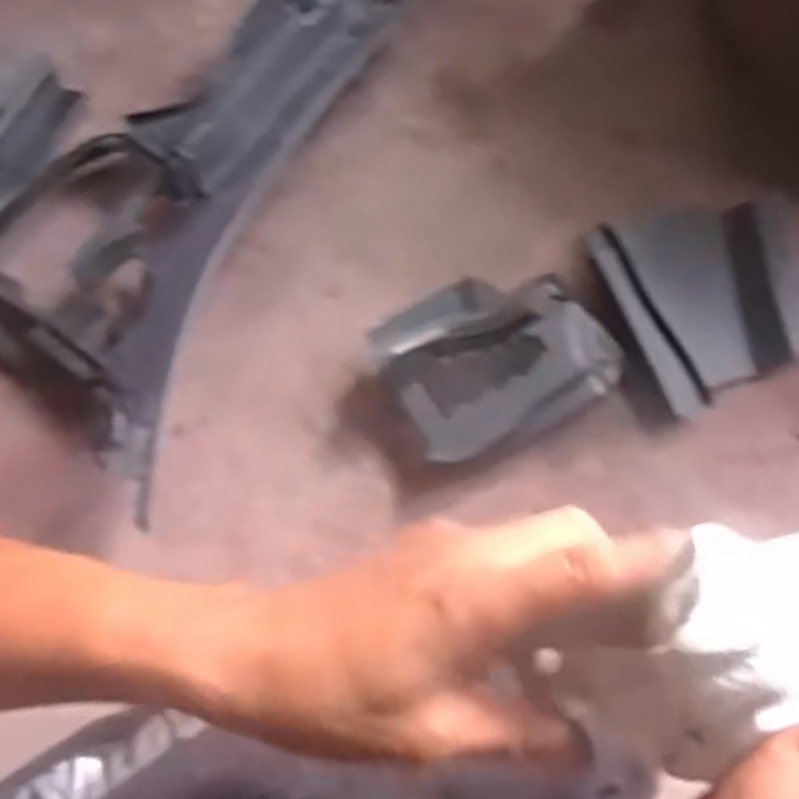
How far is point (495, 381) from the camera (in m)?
0.85
